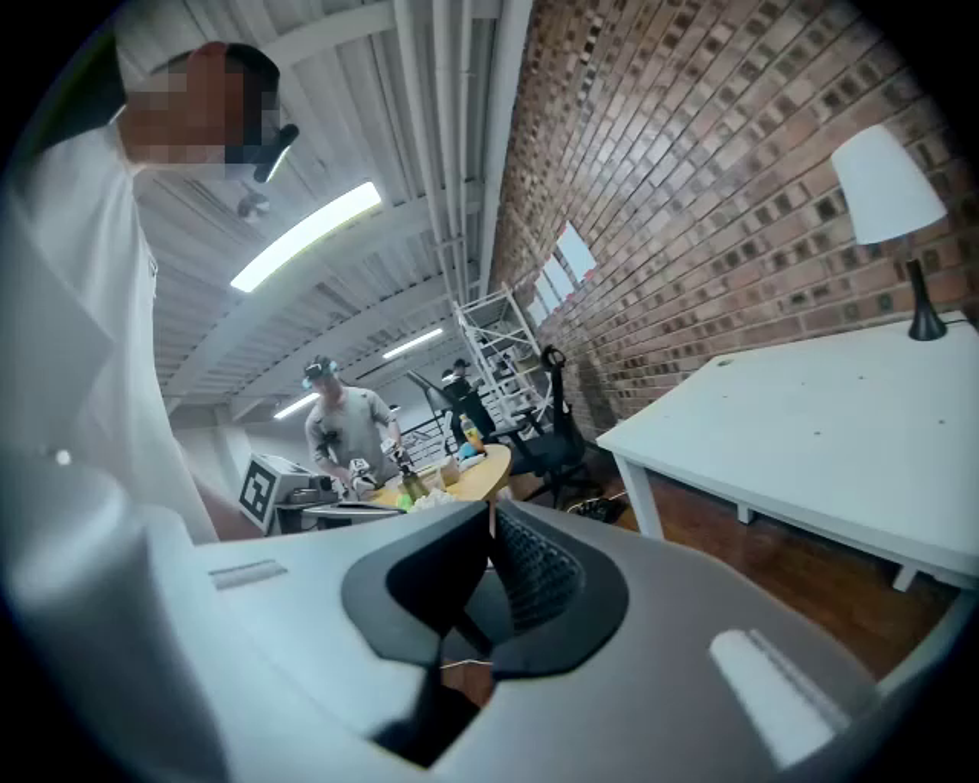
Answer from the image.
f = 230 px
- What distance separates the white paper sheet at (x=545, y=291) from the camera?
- approximately 1757 mm
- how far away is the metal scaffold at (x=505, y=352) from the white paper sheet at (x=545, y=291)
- approximately 1119 mm
